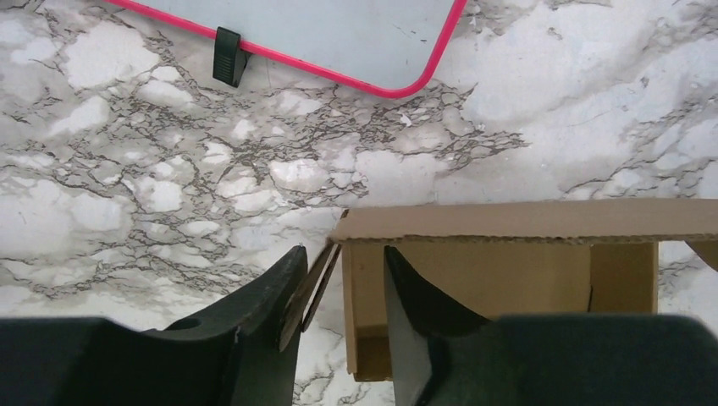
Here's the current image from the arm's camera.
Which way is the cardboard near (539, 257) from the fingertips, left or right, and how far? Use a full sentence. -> The arm's lateral step to align the jaws with the cardboard near (539, 257) is 13.7 centimetres to the right.
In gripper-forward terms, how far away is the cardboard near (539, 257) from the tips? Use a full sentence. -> Projected onto the approach axis, the distance from the fingertips to the cardboard near (539, 257) comes to 6.0 centimetres.
